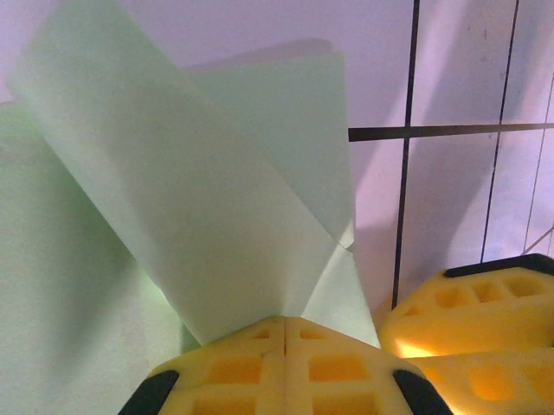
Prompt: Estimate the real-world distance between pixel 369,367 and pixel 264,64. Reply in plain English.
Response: Around 6.7 centimetres.

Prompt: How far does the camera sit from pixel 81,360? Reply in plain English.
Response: Depth: 6.2 centimetres.

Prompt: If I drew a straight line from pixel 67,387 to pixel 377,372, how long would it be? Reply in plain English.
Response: 5.7 centimetres or so.

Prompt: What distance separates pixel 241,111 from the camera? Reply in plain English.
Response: Looks like 7.4 centimetres.

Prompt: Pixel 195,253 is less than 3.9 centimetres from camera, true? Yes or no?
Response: no

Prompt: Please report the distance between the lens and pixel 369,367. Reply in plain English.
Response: Estimated at 6.6 centimetres.

